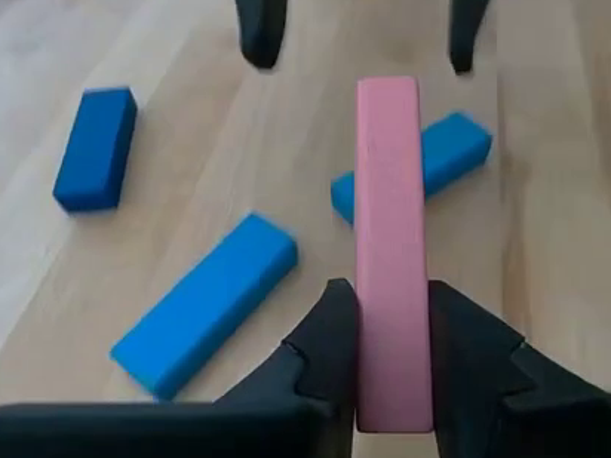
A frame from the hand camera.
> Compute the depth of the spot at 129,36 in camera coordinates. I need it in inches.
12.3
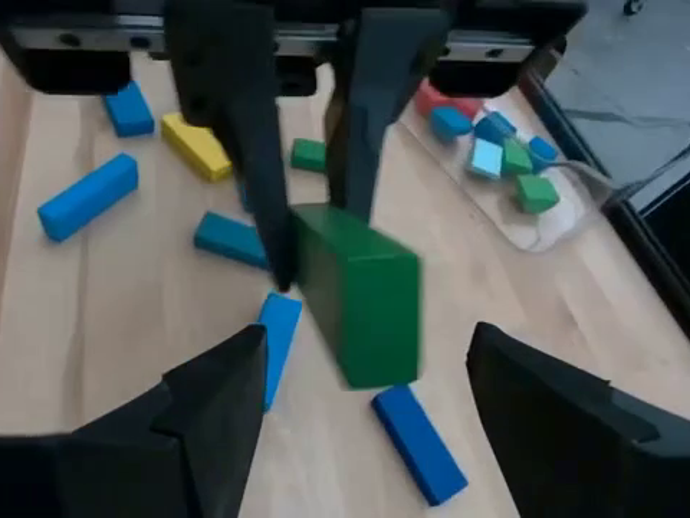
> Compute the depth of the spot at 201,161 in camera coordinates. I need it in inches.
14.5
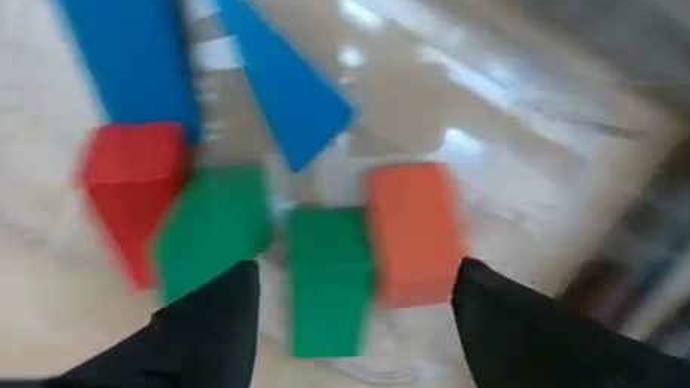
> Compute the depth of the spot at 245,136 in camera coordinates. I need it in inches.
7.0
